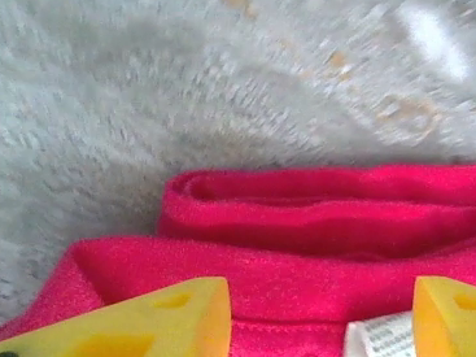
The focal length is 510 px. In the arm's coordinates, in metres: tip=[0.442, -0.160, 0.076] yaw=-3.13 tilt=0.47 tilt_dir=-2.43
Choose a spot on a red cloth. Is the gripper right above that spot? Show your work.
Red cloth: pixel (321, 249)
Going straight down, the gripper lands at: (259, 222)
Error right in the image ≈ 0.017 m
Error up in the image ≈ -0.010 m
Image right, in the arm's axes = (cos(yaw), sin(yaw)) = (cos(-3.13), sin(-3.13)) = (-1.000, -0.012)
Image up, in the arm's axes = (-sin(yaw), cos(yaw)) = (0.012, -1.000)
Move = error right * image right + error up * image up = 0.017 * (-1.000, -0.012) + (-0.010) * (0.012, -1.000) = (-0.017, 0.010) m
Target = tip + move = (0.442, -0.160) + (-0.017, 0.010) = (0.425, -0.150) m
Length of the move = sqrt((-0.017)^2 + 0.010^2) = 0.01972 m
Lined up (within 0.02 m)? 0.01972 < 0.02, so yes
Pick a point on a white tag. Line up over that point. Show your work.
White tag: pixel (378, 343)
Going straight down, the gripper lands at: (259, 222)
Error right in the image ≈ 0.027 m
Error up in the image ≈ -0.031 m
Image right, in the arm's axes = (cos(yaw), sin(yaw)) = (cos(-3.13), sin(-3.13)) = (-1.000, -0.012)
Image up, in the arm's axes = (-sin(yaw), cos(yaw)) = (0.012, -1.000)
Move = error right * image right + error up * image up = 0.027 * (-1.000, -0.012) + (-0.031) * (0.012, -1.000) = (-0.027, 0.031) m
Target = tip + move = (0.442, -0.160) + (-0.027, 0.031) = (0.415, -0.129) m
Length of the move = sqrt((-0.027)^2 + 0.031^2) = 0.041 m
Already lined up (within 0.02 m)? 0.041 >= 0.02, so no
